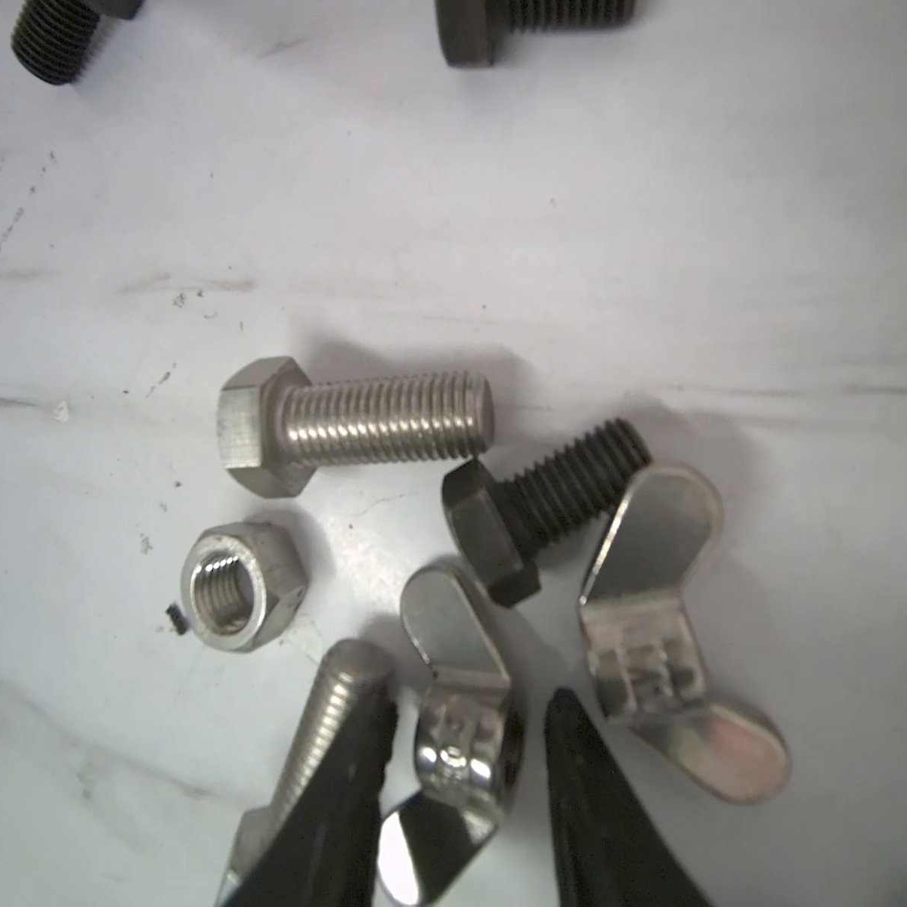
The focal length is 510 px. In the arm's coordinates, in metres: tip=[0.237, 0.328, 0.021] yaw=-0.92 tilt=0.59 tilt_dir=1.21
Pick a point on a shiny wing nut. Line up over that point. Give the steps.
Shiny wing nut: pixel (462, 707)
Spot straight below the gripper: (455, 717)
Gap right in the picture: about 0.003 m
Gap up in the picture: about 0.004 m
Picture right, in the arm's axes = (cos(yaw), sin(yaw)) = (cos(-0.92), sin(-0.92)) = (0.606, -0.796)
Picture up, in the arm's axes = (-sin(yaw), cos(yaw)) = (0.796, 0.606)
Move = gap right * picture right + gap up * picture up = 0.003 * (0.606, -0.796) + 0.004 * (0.796, 0.606) = (0.005, 0.000) m
Goal = tip + move = (0.237, 0.328) + (0.005, 0.000) = (0.242, 0.328) m
Distance to move = sqrt(0.005^2 + 0.000^2) = 0.005 m
Lined up already (within 0.02 m)? 0.005 < 0.02, so yes
